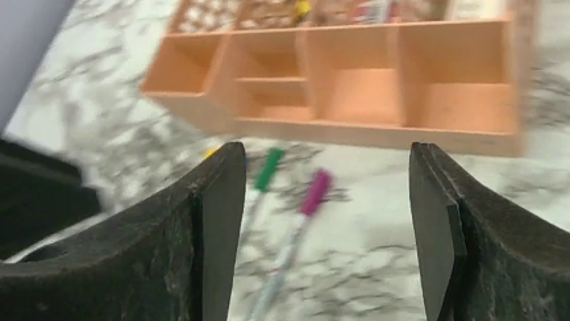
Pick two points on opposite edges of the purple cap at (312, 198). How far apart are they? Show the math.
True span ≈ 3.9 cm
Edge pixels: (305, 213), (327, 171)
Span in pixels = sqrt((327 - 305)^2 + (213 - 171)^2) = 47 px
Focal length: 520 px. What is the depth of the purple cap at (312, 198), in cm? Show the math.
Distance from the camera = focal length * true span / span in pixels = 520 * 3.9 / 47 = 43.1 cm
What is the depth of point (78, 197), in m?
0.271
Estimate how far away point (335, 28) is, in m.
0.401
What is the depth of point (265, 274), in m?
0.426
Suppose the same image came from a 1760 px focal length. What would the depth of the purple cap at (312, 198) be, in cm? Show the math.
Distance from the camera = focal length * true span / span in pixels = 1760 * 3.9 / 47 = 146.0 cm
